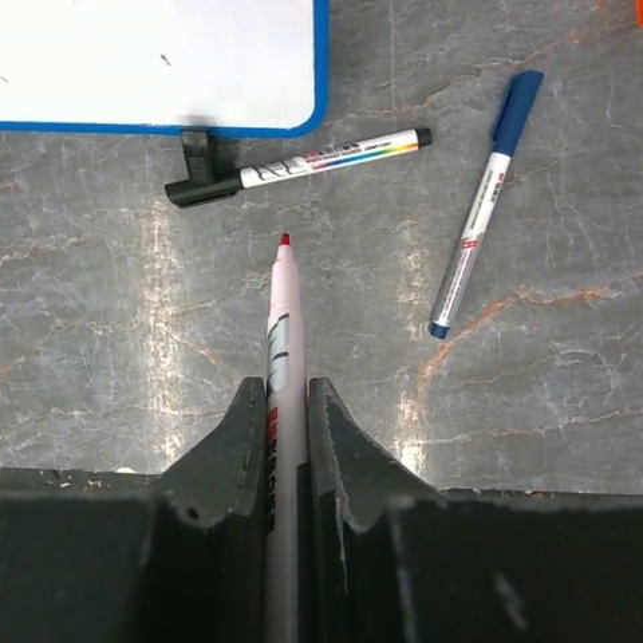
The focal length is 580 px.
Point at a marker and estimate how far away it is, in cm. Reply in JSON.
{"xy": [519, 101], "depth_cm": 28.4}
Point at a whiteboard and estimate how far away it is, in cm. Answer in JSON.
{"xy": [89, 66], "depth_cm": 26.0}
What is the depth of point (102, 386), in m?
0.34
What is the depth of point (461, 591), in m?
0.03
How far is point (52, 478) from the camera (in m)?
0.36
